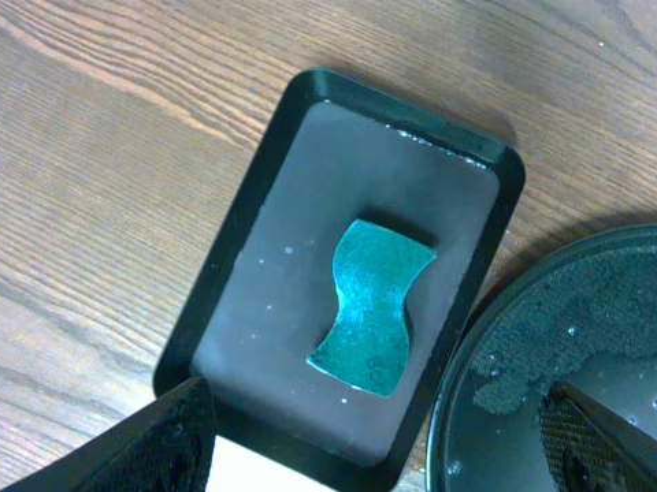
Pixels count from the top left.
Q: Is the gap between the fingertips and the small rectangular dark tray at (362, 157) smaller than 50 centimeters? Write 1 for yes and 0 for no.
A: 1
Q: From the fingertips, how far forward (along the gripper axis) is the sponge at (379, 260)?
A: About 21.7 centimeters, forward only.
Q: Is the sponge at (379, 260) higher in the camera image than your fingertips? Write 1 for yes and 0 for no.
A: 1.
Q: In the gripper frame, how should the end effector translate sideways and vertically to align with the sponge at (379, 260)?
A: It's 0.2 centimeters to the right and 8.0 centimeters down.
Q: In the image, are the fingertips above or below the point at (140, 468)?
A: In the image, the fingertips are above the point at (140, 468).
